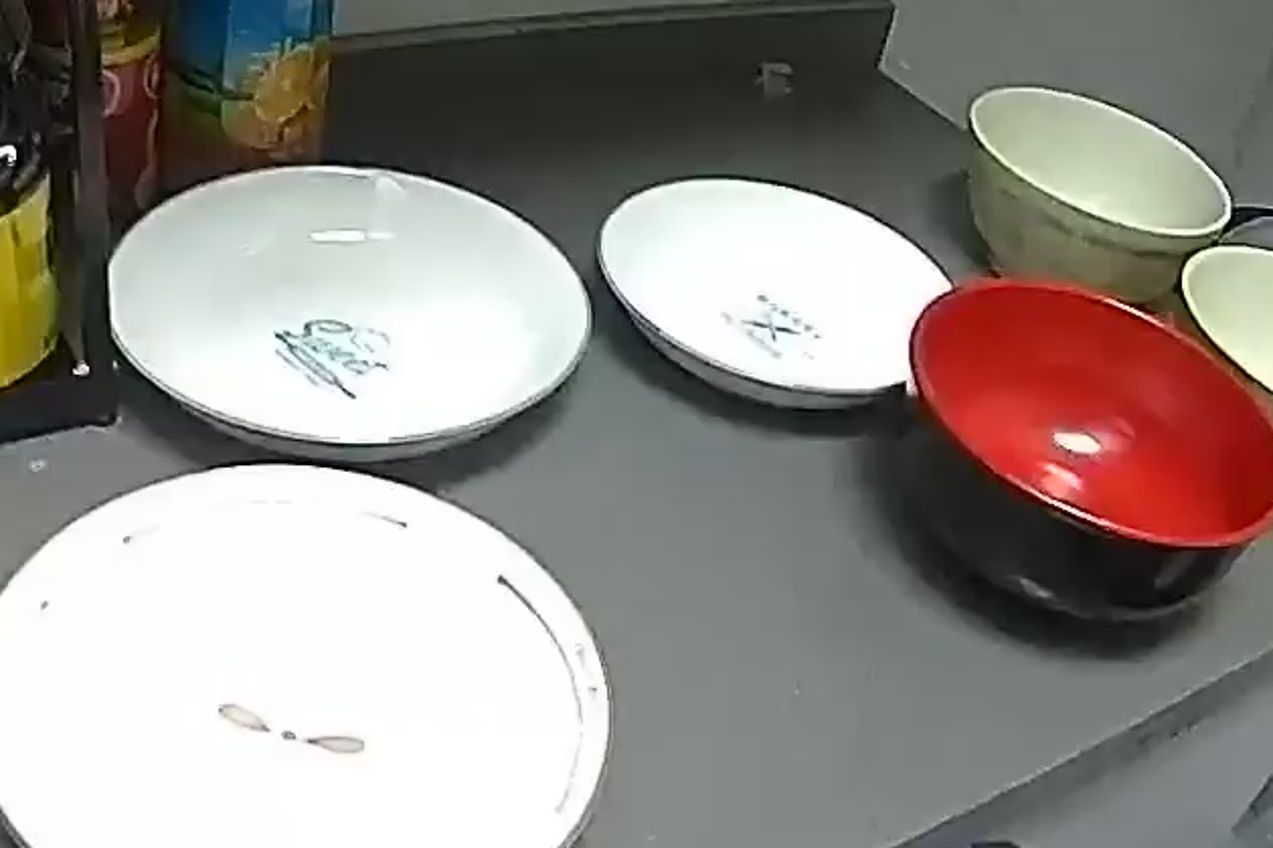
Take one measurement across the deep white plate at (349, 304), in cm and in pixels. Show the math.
Physical span ≈ 19.8 cm
Edge pixels: (112, 315), (591, 315)
Span in the image = 591 − 112 = 479 px
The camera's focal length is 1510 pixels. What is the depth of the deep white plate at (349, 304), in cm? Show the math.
Distance from the camera = focal length × physical span / span in the image = 1510 × 19.8 / 479 = 62.4 cm
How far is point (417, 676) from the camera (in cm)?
49.2
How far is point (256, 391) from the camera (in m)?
0.605
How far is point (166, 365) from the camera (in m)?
0.585
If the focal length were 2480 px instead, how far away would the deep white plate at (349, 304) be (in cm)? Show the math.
Distance from the camera = focal length × physical span / span in the image = 2480 × 19.8 / 479 = 102.5 cm
